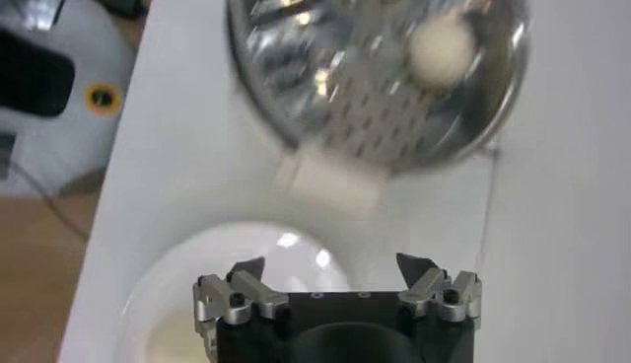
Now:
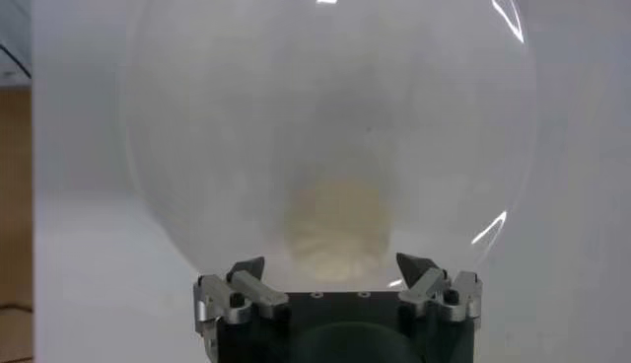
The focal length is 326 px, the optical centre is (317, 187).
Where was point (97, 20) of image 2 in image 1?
[110, 283]
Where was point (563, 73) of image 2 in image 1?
hidden
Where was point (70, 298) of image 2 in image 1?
out of view
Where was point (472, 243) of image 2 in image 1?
out of view
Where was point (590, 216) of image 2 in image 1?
out of view
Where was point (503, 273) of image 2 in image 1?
out of view
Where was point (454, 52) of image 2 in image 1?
hidden
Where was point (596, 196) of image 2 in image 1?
out of view
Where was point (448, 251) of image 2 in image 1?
out of view
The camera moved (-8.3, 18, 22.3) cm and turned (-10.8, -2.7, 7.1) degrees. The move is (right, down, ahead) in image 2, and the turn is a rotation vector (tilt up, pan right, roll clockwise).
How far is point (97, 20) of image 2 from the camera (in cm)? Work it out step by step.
Same point in image 1: (110, 283)
Lens distortion: small
With the camera's turn undone = (110, 283) rotated by (10.8, 2.7, -7.1) degrees = (148, 239)
Shift in y = 239 - 20 = 219 px
Pixels from centre = 239 - 187 = 52 px
Depth = (focal length * move down - pixels from centre * move ahead) / shift = (326 * 18 - 52 * 22.3) / 219 = (5868 - 1159.6) / 219 = 4708.4 / 219 = 21.5 cm
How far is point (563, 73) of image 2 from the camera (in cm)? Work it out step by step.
Same point in image 1: hidden, so can't triangulate
Depth by eye ~ 30.5 cm
